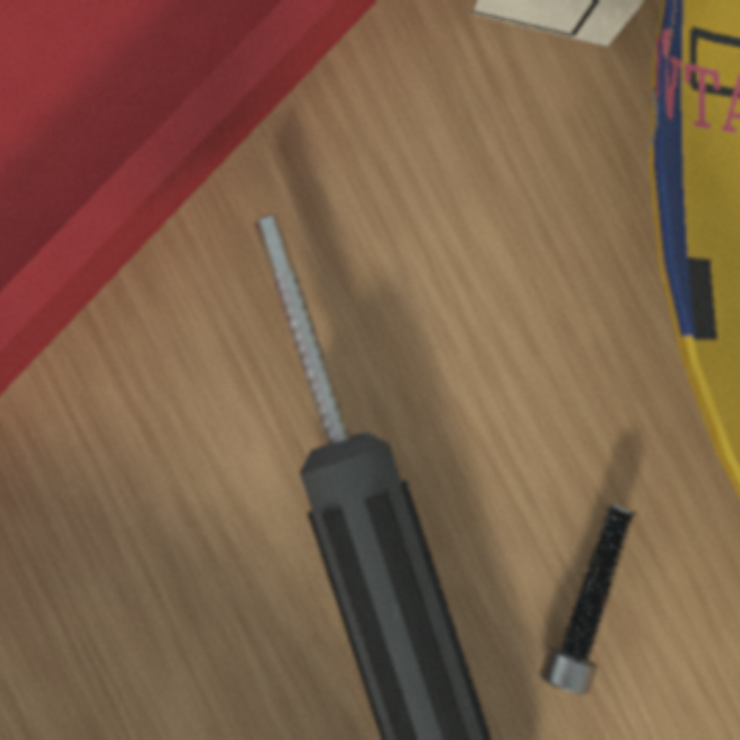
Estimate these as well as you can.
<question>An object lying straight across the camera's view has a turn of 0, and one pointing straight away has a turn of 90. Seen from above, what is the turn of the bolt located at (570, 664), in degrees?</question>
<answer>71</answer>
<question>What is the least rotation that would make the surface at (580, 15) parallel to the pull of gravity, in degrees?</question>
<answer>0</answer>
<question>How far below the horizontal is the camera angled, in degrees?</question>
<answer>87</answer>
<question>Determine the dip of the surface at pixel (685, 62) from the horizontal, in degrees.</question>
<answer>38</answer>
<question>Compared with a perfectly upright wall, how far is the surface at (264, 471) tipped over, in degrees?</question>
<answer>90</answer>
